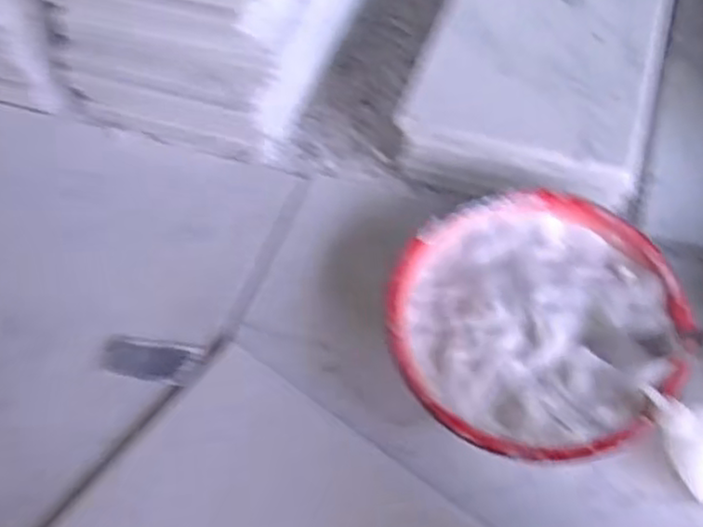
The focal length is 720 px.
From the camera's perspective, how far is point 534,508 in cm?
38.5

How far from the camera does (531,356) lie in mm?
395

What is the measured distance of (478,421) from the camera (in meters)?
0.38

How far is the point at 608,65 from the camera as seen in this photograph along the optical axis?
0.47m

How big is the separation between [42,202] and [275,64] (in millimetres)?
197

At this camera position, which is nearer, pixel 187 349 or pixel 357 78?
pixel 187 349

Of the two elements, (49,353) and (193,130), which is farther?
(193,130)

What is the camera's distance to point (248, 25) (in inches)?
17.25

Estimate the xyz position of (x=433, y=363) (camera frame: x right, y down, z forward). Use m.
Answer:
(0.047, 0.056, 0.399)

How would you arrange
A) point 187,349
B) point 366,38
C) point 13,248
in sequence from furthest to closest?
point 366,38, point 13,248, point 187,349

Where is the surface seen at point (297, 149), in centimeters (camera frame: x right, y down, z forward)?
(-4.0, -8.9, 55.6)

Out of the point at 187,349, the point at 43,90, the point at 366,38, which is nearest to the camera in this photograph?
the point at 187,349

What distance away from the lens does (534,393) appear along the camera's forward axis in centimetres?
38.4

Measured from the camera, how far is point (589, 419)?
36.9 centimetres

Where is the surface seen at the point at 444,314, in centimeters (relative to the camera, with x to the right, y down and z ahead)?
(5.5, 2.9, 41.3)

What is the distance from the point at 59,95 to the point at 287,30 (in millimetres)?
207

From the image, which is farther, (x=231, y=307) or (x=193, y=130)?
(x=193, y=130)

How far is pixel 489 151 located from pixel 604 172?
76mm

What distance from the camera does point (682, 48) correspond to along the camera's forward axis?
570 millimetres

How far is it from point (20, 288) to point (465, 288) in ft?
0.95

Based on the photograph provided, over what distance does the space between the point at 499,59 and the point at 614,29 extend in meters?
0.09

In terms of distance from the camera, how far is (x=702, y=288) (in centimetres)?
45.4

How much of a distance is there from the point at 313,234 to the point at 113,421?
17.0 centimetres
